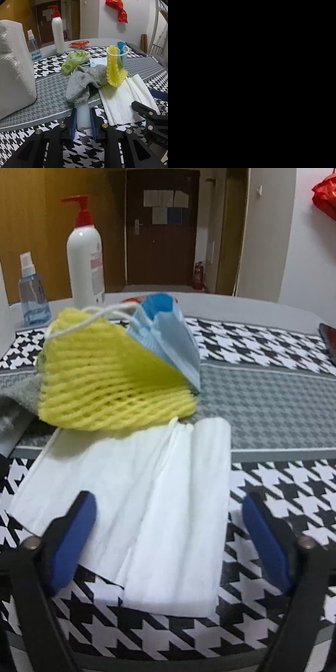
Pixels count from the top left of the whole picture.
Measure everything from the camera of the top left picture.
### What is the distance between the camera and the grey sock at 82,82? Reply in plain English.
That's 11.3 centimeters.

### Of the white foam strip at 82,118 and the green plastic packet at 75,60, which one is farther from the camera? Reply in plain English.
The green plastic packet is more distant.

### Work out how far the spot at pixel 65,76 is from the camera's viewpoint. Reply in plain English.
Approximately 19.0 centimeters.

### i need the depth for the spot at pixel 77,55
Reply in plain English.
I'd estimate 18.3 centimeters.

